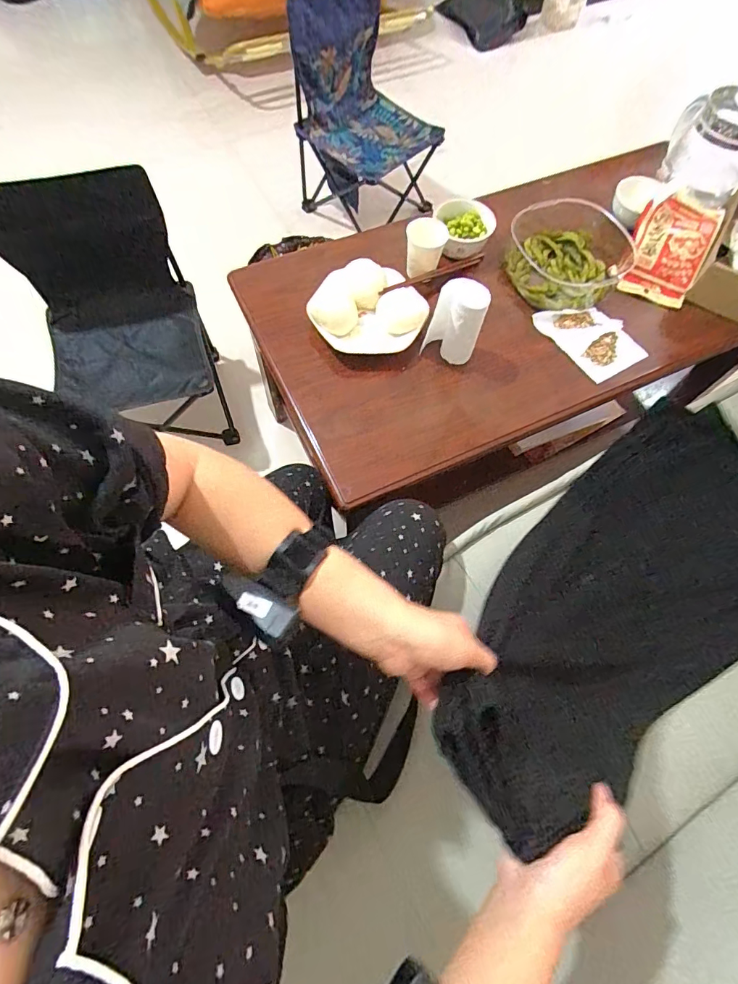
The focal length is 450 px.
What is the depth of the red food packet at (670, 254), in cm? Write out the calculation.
Opposite edges: (692, 193), (652, 303)
Actual span ≈ 21.9 cm
Span in pixels = √((692 - 652)² + (303 - 193)²) = 117 px
Distance = focal length × actual span / span in pixels = 450 × 21.9 / 117 = 84.2 cm
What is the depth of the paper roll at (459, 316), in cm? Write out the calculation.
Opposite edges: (473, 279), (445, 362)
Actual span ≈ 14.1 cm
Span in pixels = √((473 - 445)² + (362 - 279)²) = 88 px
Distance = focal length × actual span / span in pixels = 450 × 14.1 / 88 = 72.1 cm
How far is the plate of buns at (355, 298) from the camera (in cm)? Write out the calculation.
Opposite edges: (306, 307), (429, 307)
Actual span ≈ 21.4 cm
Span in pixels = 429 - 306 = 123 px
Distance = focal length × actual span / span in pixels = 450 × 21.4 / 123 = 78.3 cm
